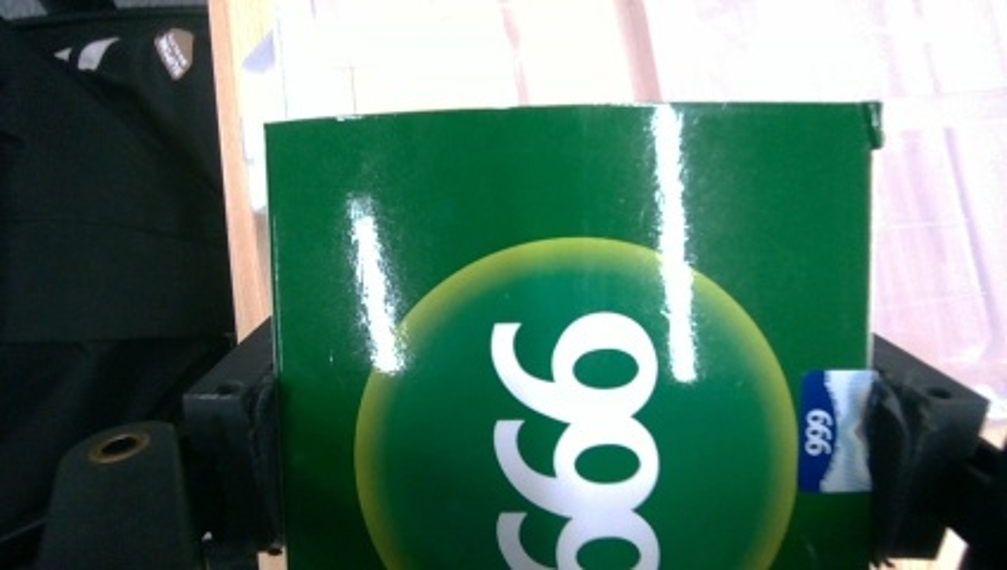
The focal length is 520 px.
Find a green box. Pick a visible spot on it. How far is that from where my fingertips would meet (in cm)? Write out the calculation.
Where the fingertips would meet: at (543, 314), depth ≈ 11.2 cm
Green box: at (571, 274), depth ≈ 6.7 cm
Ahead = object depth − fingertip depth = 6.7 − 11.2 = -4.5 cm
Right of the fingertips ≈ 0.0 cm
Down from the fingertips ≈ -0.8 cm
Straight-line distance = √(ahead² + right² + down²) = √((-4.5)² + 0.0² + (-0.8)²) = 4.6 cm
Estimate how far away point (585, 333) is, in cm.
6.7
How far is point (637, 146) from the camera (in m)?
0.066
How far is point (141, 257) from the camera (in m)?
0.263
